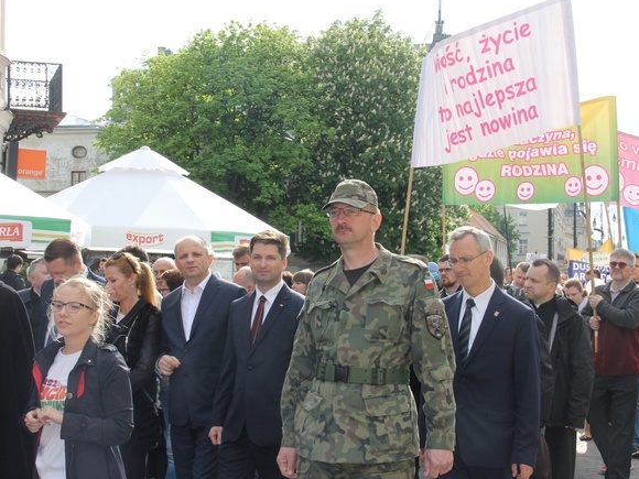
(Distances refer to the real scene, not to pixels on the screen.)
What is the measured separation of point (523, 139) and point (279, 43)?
3078cm

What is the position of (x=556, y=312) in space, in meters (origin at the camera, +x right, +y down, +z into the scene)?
(1.81, 0.55, 7.54)

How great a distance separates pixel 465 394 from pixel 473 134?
5.11 meters

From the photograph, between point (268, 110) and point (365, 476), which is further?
point (268, 110)

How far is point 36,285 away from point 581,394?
519cm

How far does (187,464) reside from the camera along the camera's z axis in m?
6.87

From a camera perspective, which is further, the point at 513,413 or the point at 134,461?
the point at 134,461

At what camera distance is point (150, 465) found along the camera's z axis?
986cm

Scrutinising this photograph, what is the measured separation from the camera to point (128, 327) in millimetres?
6945

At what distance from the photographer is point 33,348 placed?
6.90 metres

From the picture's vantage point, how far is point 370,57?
3857 centimetres

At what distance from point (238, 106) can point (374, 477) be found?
34789 mm

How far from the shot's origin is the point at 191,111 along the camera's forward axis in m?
38.8

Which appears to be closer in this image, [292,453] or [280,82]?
[292,453]

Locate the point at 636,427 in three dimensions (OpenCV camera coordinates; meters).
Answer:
(3.66, 2.18, 11.45)

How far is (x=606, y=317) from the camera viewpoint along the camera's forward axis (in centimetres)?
935

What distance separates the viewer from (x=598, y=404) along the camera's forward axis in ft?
31.1

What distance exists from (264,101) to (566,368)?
31.6 m

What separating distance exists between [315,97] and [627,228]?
22.0 m

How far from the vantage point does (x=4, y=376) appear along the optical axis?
6751 mm

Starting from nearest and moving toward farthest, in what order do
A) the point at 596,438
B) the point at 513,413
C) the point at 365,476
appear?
the point at 365,476
the point at 513,413
the point at 596,438

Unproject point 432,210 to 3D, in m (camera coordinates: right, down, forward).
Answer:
(4.40, -1.12, 38.44)

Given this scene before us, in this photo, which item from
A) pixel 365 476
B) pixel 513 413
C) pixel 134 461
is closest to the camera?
pixel 365 476
